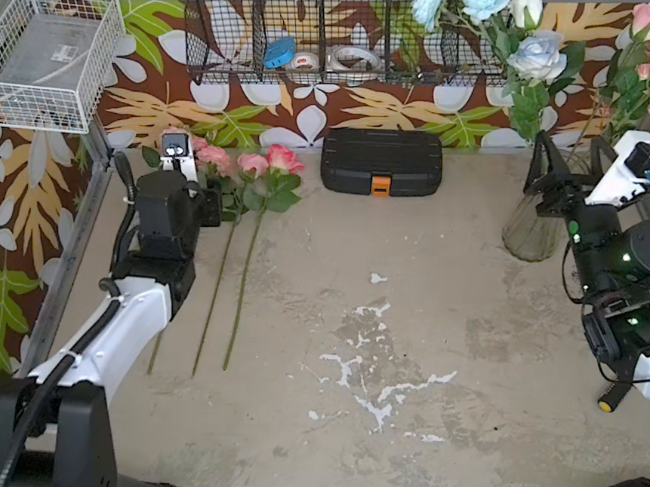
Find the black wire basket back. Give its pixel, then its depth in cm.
(272, 22), 99.1 cm
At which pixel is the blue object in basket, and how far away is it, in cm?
(279, 53), 96.4 cm
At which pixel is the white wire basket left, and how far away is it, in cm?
(40, 58), 86.5 cm
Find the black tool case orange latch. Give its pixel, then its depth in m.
(380, 163), 1.150 m
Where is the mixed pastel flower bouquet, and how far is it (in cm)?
(535, 59), 78.7 cm
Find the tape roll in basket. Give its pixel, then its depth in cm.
(351, 56), 99.8 cm
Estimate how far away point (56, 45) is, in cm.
89.7
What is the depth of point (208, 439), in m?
0.850
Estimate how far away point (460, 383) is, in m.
0.905
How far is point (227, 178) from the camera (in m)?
1.171
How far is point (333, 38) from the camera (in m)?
1.013
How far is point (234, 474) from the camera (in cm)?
81.6
